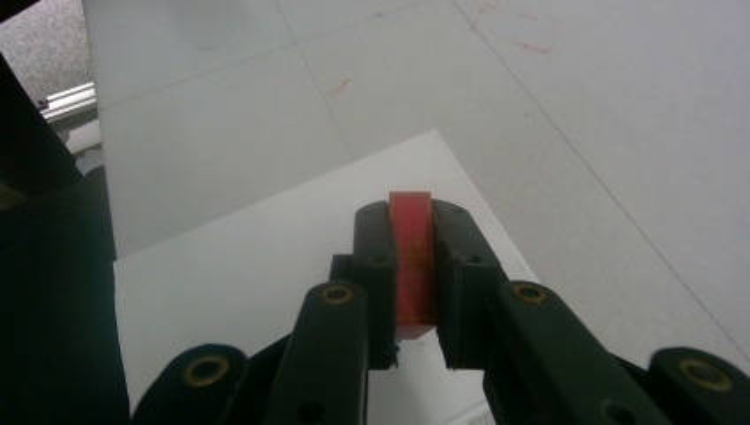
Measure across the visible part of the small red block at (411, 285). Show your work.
Actual size ≈ 3.9 cm
Edges: (410, 191), (413, 336)
Size in pixels = √((413 - 410)² + (336 - 191)²) = 145 px
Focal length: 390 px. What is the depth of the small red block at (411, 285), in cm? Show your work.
Distance = focal length × actual size / size in pixels = 390 × 3.9 / 145 = 10.5 cm
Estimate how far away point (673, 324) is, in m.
0.137
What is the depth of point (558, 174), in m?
0.166
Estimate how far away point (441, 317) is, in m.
0.085
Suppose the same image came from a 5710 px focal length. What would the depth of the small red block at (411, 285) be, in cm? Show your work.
Distance = focal length × actual size / size in pixels = 5710 × 3.9 / 145 = 153.6 cm
